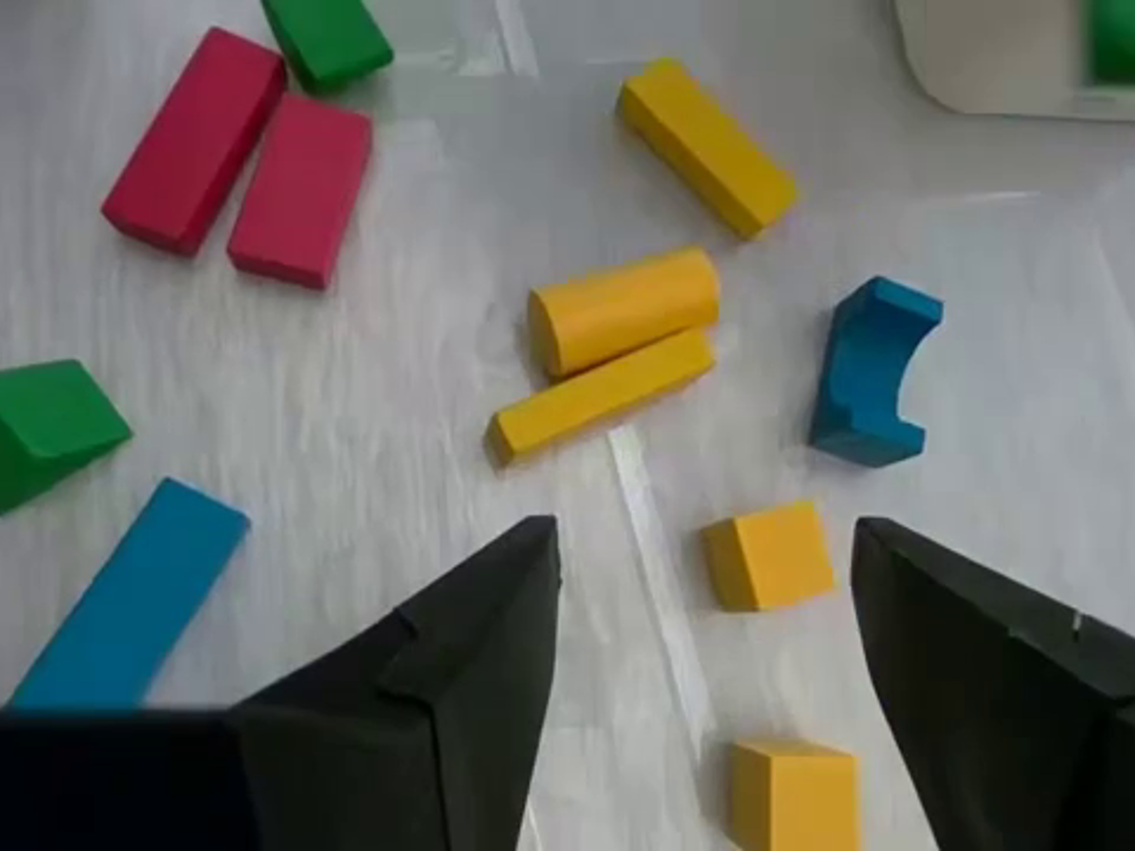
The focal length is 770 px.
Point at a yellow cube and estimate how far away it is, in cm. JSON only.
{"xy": [769, 556], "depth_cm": 24.1}
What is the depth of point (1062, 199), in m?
0.35
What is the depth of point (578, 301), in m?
0.25
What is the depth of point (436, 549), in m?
0.25
